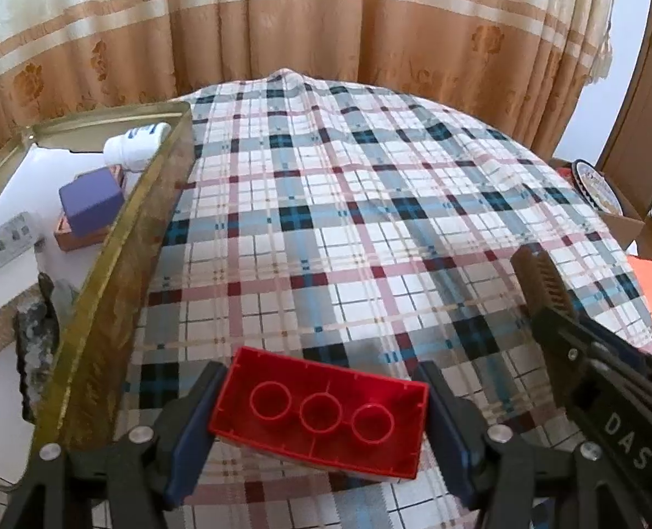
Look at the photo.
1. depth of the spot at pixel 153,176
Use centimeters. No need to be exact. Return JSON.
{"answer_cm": 17}
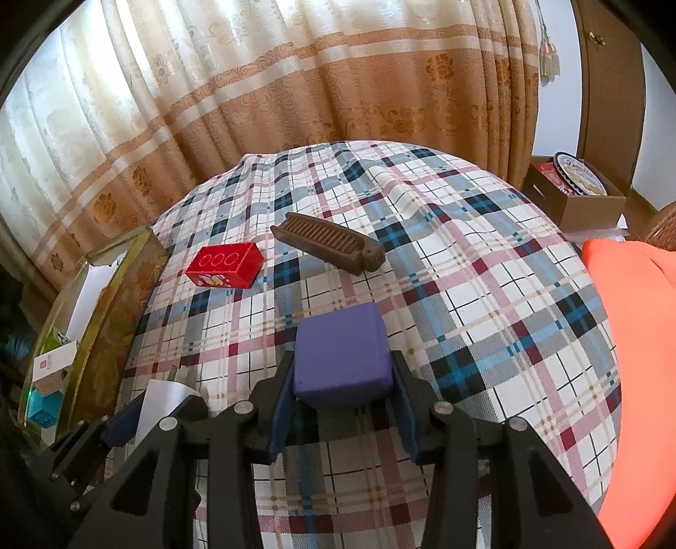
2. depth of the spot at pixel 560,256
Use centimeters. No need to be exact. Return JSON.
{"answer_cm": 12}
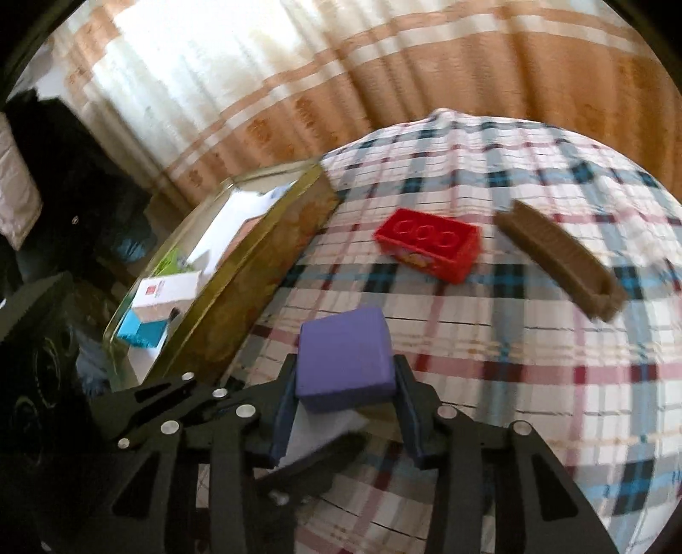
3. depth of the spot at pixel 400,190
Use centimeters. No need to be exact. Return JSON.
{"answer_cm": 22}
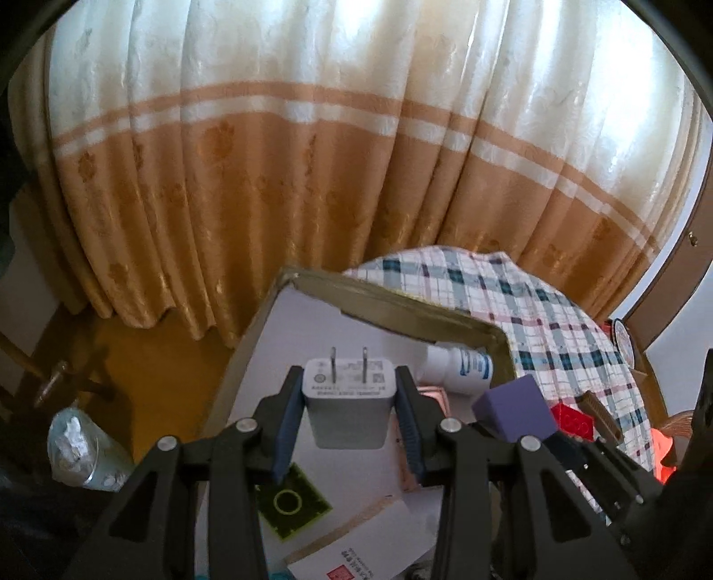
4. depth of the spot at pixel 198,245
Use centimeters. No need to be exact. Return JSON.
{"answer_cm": 53}
